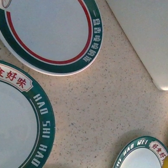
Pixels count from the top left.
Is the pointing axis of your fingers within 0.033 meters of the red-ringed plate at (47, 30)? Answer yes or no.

no

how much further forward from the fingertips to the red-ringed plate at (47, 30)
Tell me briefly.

Approximately 0.220 meters.

